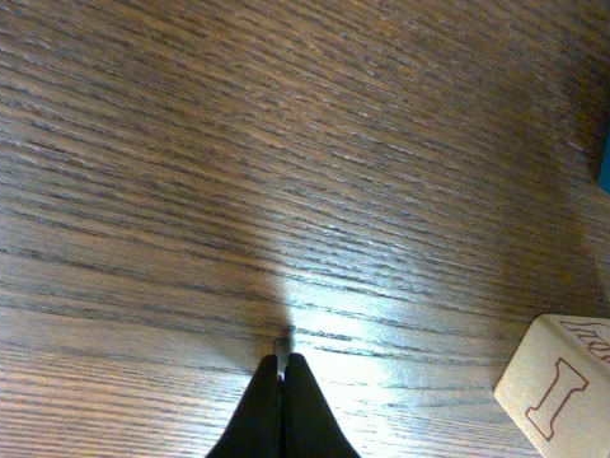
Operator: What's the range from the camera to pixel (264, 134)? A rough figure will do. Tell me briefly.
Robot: The range from the camera to pixel (264, 134) is 0.07 metres.
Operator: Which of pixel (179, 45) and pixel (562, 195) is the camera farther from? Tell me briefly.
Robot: Between pixel (179, 45) and pixel (562, 195), the one lying at greater depth is pixel (562, 195).
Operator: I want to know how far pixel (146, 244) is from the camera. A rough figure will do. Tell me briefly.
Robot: From the viewpoint of this photo, pixel (146, 244) is 0.08 metres away.
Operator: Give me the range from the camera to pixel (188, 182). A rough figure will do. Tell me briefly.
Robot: The depth of pixel (188, 182) is 0.07 metres.
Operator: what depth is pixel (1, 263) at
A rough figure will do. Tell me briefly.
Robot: The z-distance from the camera to pixel (1, 263) is 0.07 metres.
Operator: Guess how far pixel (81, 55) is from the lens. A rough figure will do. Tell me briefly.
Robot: From the lens, pixel (81, 55) is about 0.06 metres away.
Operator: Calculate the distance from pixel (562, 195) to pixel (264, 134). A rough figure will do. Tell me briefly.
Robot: The distance of pixel (562, 195) from pixel (264, 134) is about 0.07 metres.
